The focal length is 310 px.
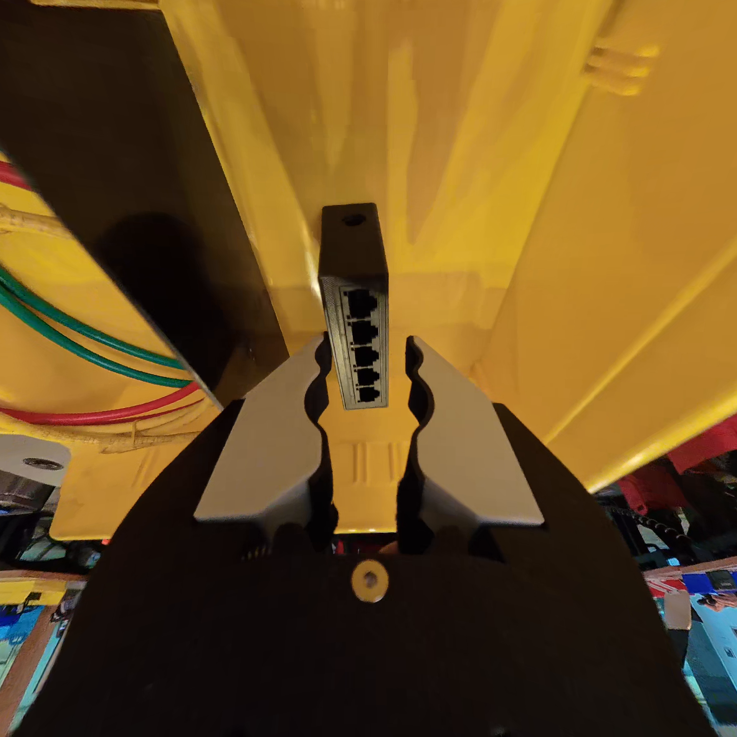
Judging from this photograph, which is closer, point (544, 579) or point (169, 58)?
point (544, 579)

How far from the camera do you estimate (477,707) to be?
1.50 inches

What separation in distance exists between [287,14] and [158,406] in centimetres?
19.9

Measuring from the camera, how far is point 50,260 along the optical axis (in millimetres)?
153

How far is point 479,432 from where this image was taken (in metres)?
0.083

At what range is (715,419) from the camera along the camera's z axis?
0.262 ft

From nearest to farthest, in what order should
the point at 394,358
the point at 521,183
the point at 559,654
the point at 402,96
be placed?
the point at 559,654, the point at 402,96, the point at 521,183, the point at 394,358

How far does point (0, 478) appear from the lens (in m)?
1.724

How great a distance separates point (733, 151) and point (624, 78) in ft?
0.142

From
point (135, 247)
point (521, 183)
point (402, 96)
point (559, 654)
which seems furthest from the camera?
point (521, 183)

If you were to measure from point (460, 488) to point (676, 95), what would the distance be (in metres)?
0.112

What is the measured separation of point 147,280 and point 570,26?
5.68 inches

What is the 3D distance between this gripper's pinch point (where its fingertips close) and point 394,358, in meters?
0.067

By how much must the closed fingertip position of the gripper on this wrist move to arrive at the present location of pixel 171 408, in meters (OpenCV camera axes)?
(-0.137, 0.043, 0.061)

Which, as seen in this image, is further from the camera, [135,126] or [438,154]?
[438,154]

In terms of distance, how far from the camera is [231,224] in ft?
0.397

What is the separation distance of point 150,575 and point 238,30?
140 mm

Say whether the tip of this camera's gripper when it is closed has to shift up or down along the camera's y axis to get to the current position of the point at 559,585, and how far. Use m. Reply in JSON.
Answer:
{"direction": "down", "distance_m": 0.052}

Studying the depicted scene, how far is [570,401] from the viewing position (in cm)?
12.9

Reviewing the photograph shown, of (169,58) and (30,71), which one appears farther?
(169,58)

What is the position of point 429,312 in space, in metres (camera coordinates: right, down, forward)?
(0.037, -0.034, 0.187)

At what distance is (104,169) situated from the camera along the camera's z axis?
65mm

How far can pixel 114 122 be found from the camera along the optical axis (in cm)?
6.8

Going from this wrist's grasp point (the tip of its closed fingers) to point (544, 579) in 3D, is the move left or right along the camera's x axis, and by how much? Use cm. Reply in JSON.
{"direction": "right", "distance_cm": 3.0}

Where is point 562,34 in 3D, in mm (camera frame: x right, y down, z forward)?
(60, -104, 97)

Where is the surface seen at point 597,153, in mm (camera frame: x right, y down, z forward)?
(77, -72, 104)

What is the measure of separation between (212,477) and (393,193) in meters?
0.128
